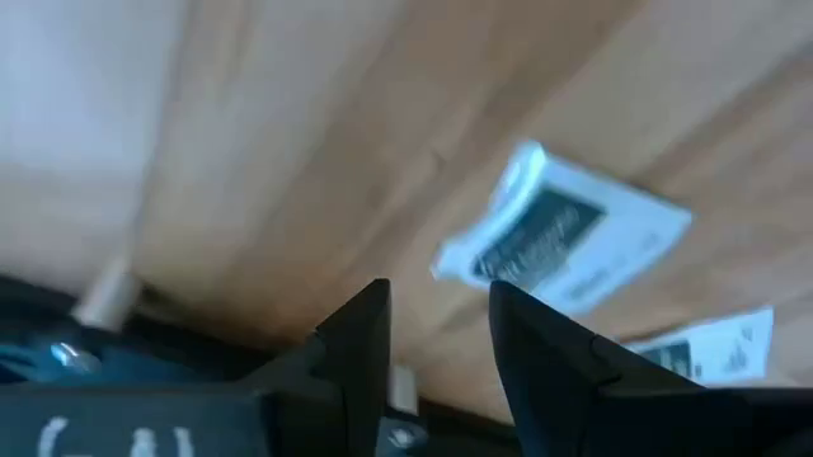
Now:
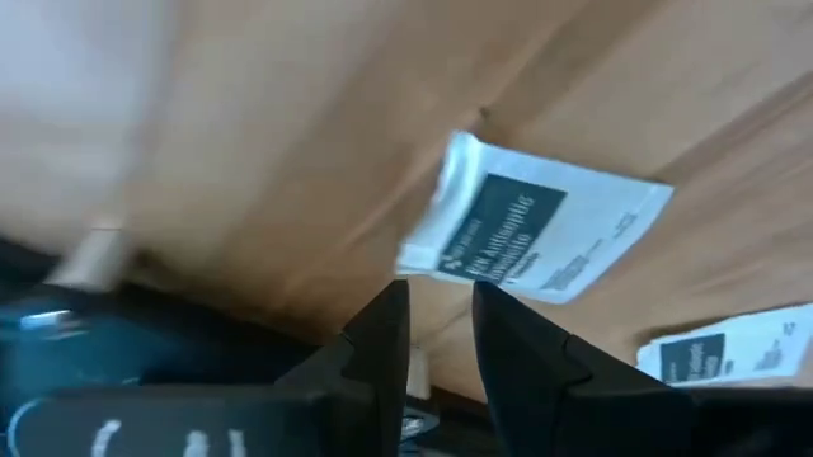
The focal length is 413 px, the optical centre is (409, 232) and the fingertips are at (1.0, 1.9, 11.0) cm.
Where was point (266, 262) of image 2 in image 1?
[265, 288]
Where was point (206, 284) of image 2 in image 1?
[208, 313]
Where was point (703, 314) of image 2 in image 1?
[668, 323]
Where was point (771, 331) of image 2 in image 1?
[731, 337]
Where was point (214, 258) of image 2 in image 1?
[216, 287]
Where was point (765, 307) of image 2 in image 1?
[722, 316]
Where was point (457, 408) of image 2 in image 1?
[451, 419]
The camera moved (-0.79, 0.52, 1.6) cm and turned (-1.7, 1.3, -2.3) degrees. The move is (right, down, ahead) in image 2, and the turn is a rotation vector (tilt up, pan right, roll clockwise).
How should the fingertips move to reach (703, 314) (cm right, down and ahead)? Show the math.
Match in image 1: (668, 323)
Lens distortion: small
With the camera's turn undone = (668, 323) rotated by (1.7, -1.3, 2.3) degrees = (650, 319)
Disparity in x = 650 − 703 = -53 px
Pixels from centre = 650 − 409 = 241 px
Depth = (focal length × move right − pixels from centre × move ahead) ÷ disparity = (413 × (-0.79) − 241 × 1.6) ÷ (-53) = (-326.27 − 385.6) ÷ (-53) = -711.87 ÷ (-53) = 13.4 cm
Right of the camera ≈ 9.7 cm
Down from the camera ≈ 2.7 cm
From the fingertips = (right, down, depth) − fingertips = (9.7, 2.7, 13.4) − (1.0, 1.9, 11.0) = (8.7, 0.8, 2.4) cm
Between the fingers? no
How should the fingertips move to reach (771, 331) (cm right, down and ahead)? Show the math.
Match in image 1: (731, 337)
Lens distortion: small
With the camera's turn undone = (731, 337) rotated by (1.7, -1.3, 2.3) degrees = (710, 335)
Disparity in x = 710 − 771 = -61 px
Pixels from centre = 710 − 409 = 301 px
Depth = (focal length × move right − pixels from centre × move ahead) ÷ disparity = (413 × (-0.79) − 301 × 1.6) ÷ (-61) = (-326.27 − 481.6) ÷ (-61) = -807.87 ÷ (-61) = 13.2 cm
Right of the camera = (x − centre x) × depth ÷ focal length = (771 − 409) × 13.2 ÷ 413 = 11.6 cm
Down from the camera = (y − centre y) × depth ÷ focal length = (331 − 232) × 13.2 ÷ 413 = 3.2 cm
From the fingertips = (right, down, depth) − fingertips = (11.6, 3.2, 13.2) − (1.0, 1.9, 11.0) = (10.6, 1.3, 2.2) cm
Between the fingers? no
